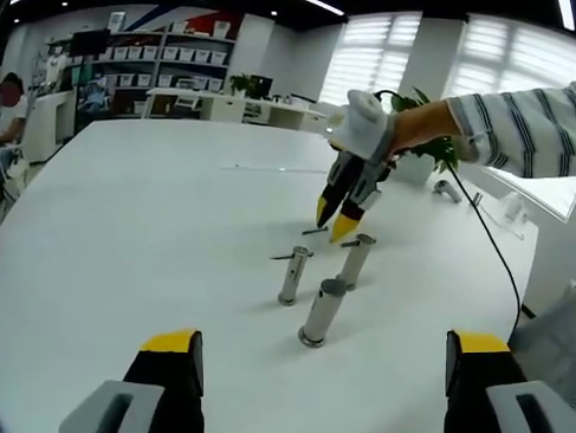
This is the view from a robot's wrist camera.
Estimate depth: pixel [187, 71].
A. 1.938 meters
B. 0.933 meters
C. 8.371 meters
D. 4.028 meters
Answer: D
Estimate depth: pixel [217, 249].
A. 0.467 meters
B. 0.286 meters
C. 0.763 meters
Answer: B
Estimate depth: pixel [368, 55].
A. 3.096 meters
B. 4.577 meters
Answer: A
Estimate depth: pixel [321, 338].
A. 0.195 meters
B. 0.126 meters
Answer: A
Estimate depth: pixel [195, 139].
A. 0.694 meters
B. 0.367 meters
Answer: A
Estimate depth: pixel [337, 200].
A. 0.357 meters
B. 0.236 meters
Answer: A
